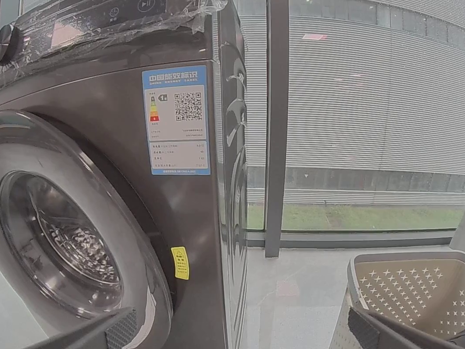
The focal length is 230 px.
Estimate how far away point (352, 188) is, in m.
1.035
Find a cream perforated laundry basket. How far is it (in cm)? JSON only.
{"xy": [434, 292], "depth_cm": 48.9}
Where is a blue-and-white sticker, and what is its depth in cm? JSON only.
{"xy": [173, 93], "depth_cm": 20.4}
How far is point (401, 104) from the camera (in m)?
0.853
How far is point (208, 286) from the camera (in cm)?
29.6
